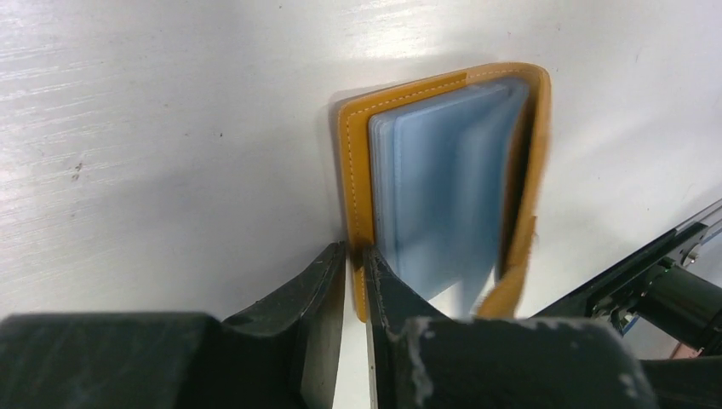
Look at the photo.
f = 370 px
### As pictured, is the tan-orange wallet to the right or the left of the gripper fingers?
right

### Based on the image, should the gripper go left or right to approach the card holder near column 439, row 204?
right

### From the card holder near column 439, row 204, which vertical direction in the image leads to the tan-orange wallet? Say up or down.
up

